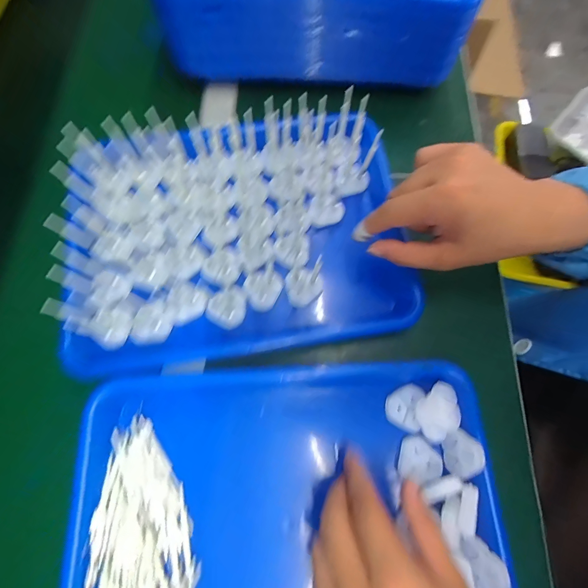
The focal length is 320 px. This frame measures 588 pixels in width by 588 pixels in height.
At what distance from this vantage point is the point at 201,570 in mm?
252

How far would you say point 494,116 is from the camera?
45.61 inches

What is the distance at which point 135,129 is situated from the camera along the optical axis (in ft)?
1.010

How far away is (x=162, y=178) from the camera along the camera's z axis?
330mm

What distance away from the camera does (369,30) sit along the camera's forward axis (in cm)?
33.0

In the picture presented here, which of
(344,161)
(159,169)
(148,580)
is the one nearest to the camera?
(148,580)

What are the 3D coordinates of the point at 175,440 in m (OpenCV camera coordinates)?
(-0.103, 0.128, 0.282)

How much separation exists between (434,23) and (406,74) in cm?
5.4

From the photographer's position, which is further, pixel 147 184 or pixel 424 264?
pixel 147 184

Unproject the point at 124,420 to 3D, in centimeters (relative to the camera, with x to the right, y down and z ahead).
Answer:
(-14.9, 11.1, 28.5)

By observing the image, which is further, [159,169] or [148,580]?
[159,169]

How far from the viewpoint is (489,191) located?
23.2cm

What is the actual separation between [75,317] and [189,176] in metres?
0.173

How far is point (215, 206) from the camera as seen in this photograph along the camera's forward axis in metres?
0.340

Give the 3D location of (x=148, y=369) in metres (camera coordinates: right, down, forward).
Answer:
(-0.128, 0.067, 0.285)

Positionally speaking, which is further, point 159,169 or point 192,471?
point 159,169

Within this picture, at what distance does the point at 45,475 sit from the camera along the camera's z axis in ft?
2.326

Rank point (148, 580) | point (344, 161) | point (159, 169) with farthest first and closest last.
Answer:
point (344, 161) → point (159, 169) → point (148, 580)

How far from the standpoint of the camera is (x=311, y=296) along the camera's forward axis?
318 millimetres

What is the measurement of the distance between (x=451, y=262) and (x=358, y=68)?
10.41 inches

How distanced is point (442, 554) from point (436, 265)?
7.90 inches

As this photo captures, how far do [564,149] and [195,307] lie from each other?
696 mm

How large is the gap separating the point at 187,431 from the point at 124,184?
0.800 ft
